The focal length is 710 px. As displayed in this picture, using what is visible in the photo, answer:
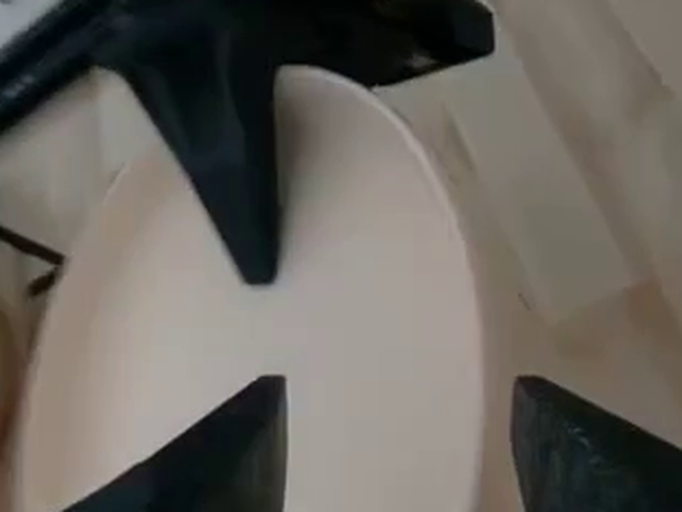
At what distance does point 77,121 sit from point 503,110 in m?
0.338

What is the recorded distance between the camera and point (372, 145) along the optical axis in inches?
7.25

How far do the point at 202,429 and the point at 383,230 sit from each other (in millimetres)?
109

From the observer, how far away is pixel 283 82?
19.7 cm

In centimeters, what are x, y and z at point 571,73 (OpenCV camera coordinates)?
(11.4, -9.0, 35.4)

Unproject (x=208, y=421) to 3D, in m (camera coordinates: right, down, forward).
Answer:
(-0.017, 0.021, 0.088)

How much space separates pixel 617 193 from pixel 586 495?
0.859 ft

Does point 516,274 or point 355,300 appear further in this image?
point 516,274

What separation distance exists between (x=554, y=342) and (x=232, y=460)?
252 mm

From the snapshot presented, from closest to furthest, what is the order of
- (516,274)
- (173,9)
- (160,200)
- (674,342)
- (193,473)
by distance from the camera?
(193,473)
(173,9)
(160,200)
(674,342)
(516,274)

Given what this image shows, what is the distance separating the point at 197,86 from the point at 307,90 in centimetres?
3.2

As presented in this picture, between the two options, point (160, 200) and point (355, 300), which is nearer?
point (355, 300)

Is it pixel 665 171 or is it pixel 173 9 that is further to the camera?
pixel 665 171

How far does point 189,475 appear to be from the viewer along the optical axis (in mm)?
71

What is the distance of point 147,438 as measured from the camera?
231mm

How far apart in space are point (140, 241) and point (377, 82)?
0.096 m

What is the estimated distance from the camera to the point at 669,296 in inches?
11.36

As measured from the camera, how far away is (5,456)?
0.371 m

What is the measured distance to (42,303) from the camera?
1.546 feet

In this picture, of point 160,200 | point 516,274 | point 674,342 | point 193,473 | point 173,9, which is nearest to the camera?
point 193,473

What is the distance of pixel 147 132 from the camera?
497 millimetres

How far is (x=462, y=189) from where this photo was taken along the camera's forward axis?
357mm

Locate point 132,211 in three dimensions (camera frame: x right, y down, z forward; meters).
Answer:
(-0.072, -0.015, 0.247)
